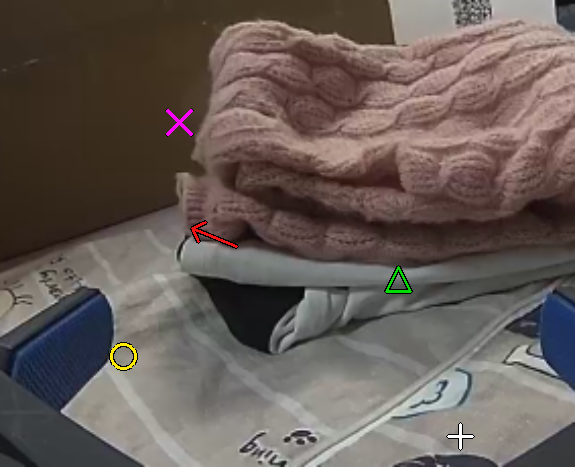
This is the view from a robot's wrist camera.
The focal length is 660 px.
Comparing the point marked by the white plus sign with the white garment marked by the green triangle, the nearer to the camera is the point marked by the white plus sign.
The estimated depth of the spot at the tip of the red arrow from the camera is 299 mm.
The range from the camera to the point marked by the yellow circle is 299 mm.
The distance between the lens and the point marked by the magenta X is 523 mm.
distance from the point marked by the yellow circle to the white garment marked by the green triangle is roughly 129 mm
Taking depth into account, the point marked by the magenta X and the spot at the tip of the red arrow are 244 mm apart.
